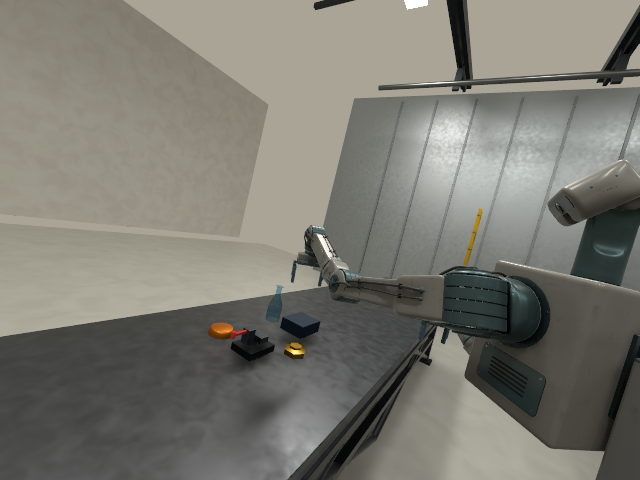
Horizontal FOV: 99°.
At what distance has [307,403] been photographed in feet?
2.945

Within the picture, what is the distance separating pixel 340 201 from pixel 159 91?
6071 mm

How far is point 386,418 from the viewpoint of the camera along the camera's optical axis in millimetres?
2105

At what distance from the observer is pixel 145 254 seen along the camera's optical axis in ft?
18.038

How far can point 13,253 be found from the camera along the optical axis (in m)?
3.904

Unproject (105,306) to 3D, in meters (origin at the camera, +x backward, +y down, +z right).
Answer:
(-3.039, 0.742, -2.393)

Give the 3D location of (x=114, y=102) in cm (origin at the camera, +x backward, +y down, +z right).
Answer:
(-702.8, -354.8, -530.2)

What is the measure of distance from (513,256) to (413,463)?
5265 mm

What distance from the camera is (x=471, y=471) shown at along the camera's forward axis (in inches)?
77.27

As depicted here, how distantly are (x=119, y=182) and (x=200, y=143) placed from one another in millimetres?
2782

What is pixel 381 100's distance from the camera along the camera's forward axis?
7520mm

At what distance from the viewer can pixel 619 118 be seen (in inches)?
198.08

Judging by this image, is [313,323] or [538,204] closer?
[313,323]

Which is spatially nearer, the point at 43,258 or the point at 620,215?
the point at 620,215

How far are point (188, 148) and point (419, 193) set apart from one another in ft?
23.985

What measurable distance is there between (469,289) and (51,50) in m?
9.202

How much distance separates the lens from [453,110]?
6.534m

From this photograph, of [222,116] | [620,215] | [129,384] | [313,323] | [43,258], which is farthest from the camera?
[222,116]

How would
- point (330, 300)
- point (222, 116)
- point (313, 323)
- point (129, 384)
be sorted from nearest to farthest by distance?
point (129, 384), point (313, 323), point (330, 300), point (222, 116)

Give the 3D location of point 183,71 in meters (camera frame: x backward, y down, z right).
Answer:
(-8.203, -5.074, -4.110)

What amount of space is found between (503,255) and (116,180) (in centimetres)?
983.6

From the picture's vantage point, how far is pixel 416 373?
324.7 cm

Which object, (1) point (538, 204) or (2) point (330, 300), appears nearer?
(2) point (330, 300)
